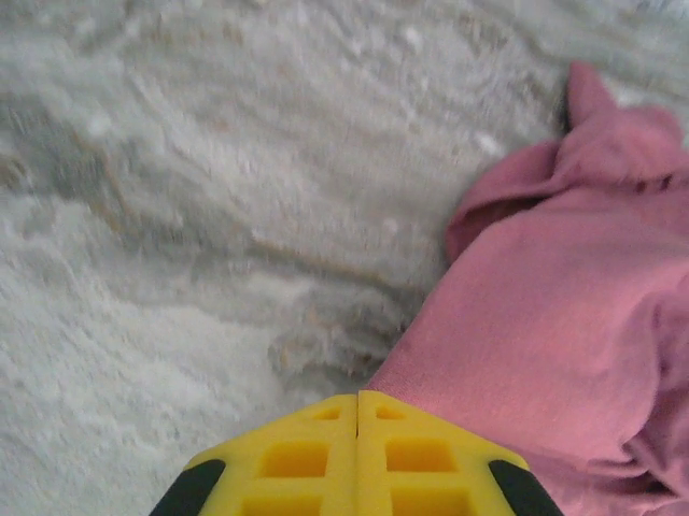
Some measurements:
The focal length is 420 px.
<question>If I'm looking through this camera, how far away is the maroon t-shirt @ (560, 324)? A rough figure will do. Spell it out.</question>
<answer>nineteen centimetres</answer>
<question>Is pixel (440, 302) farther from the camera than pixel (58, 100), or is it the other way around?</question>
<answer>pixel (58, 100)</answer>
<question>What's the depth of pixel (457, 324) in this frame? A rough figure will do. Spell it out.</question>
<answer>nineteen centimetres</answer>
<question>Does pixel (208, 367) fall at a range of less than 10 centimetres from the camera?</question>
<answer>no</answer>
<question>How far is the maroon t-shirt @ (560, 324) from pixel (567, 280)? A rough figure will do. Spell it out.</question>
<answer>two centimetres</answer>
<question>I'd like the distance from the camera to pixel (48, 255). A rough figure will do. Spell it out.</question>
<answer>twenty centimetres</answer>
<question>From where this photo was taken, how far away is pixel (482, 309)? A rough figure will do. Spell it out.</question>
<answer>twenty centimetres</answer>
<question>If I'm looking through this camera, how far away is pixel (567, 280)? A rough figure will do. Spell it out.</question>
<answer>twenty centimetres</answer>
